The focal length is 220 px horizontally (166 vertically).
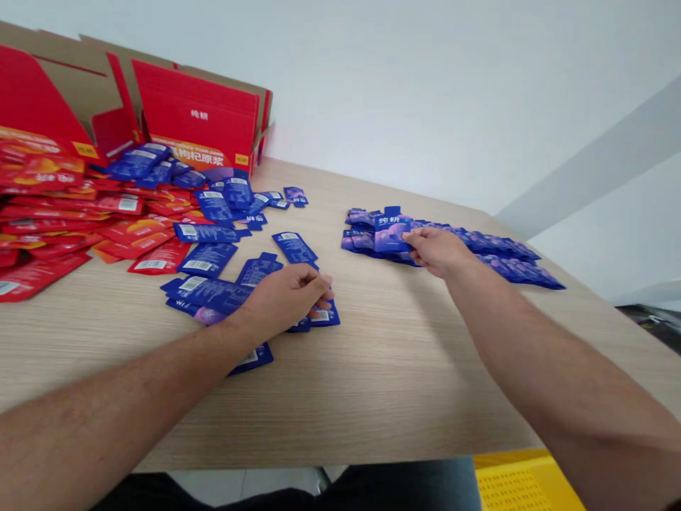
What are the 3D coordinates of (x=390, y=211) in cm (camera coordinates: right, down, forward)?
(9.6, -11.6, 45.8)

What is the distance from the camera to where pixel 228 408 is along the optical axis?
8.39 inches

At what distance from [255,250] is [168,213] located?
179 mm

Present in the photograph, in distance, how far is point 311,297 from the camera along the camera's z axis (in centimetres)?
24.4

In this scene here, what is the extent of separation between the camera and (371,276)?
472mm

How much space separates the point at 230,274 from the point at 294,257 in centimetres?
12.5

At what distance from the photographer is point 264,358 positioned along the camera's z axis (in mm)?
260

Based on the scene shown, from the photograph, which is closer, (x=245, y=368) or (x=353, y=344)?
(x=245, y=368)

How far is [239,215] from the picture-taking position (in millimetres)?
473

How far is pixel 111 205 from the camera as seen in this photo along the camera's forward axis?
310mm

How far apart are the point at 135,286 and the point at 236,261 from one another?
0.485 feet

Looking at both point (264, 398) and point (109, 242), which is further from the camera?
point (109, 242)

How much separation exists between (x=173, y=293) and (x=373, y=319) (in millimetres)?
309

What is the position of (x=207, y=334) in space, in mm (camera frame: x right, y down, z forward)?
(-124, 97, 191)

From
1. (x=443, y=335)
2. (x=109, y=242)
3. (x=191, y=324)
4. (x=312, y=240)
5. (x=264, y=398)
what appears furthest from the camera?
(x=312, y=240)

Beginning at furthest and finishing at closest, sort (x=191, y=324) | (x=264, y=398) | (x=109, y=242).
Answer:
(x=109, y=242) → (x=191, y=324) → (x=264, y=398)

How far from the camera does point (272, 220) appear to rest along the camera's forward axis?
0.521 meters

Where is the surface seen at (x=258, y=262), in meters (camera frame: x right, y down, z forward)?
(-0.152, 0.017, 0.387)

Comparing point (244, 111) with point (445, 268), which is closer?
point (445, 268)

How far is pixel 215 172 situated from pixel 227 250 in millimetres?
316

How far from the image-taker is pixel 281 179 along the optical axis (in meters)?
0.789

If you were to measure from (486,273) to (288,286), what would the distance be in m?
0.262

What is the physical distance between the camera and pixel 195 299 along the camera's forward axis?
0.278 meters
